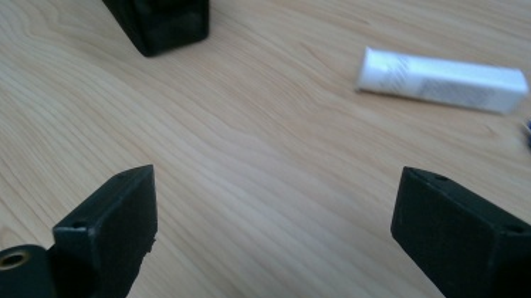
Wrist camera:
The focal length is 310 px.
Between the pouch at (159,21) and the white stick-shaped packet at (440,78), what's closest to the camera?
The white stick-shaped packet
